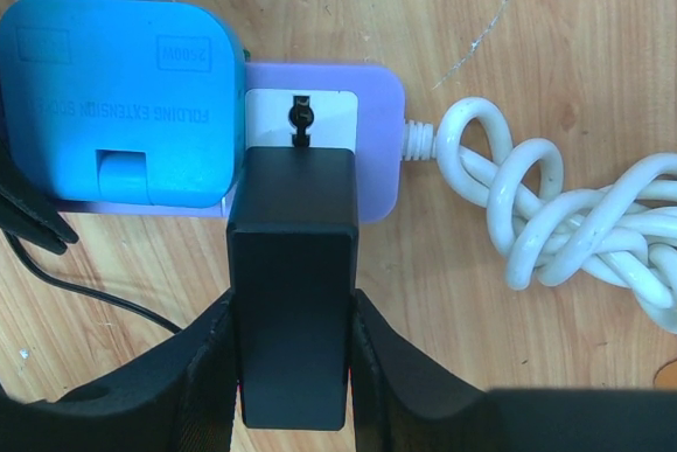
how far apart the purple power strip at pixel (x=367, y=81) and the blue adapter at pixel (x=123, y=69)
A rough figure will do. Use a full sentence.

The distance separating the purple power strip at pixel (x=367, y=81) and the blue adapter at pixel (x=123, y=69) is roughly 3 inches.

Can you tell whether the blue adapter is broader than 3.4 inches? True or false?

False

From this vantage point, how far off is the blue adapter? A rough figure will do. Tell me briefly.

The blue adapter sits 5 inches from the camera.

